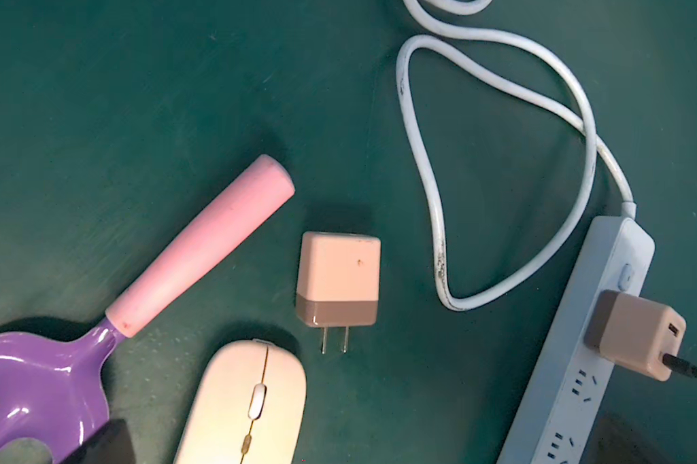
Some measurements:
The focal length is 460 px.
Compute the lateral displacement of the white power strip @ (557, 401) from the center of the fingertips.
Seen from the wrist camera, the white power strip @ (557, 401) is offset from the fingertips by 5.0 inches right.
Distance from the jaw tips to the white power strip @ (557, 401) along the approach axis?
Looking down the gripper's axis, the fingertips are behind the white power strip @ (557, 401) by 5.4 inches.
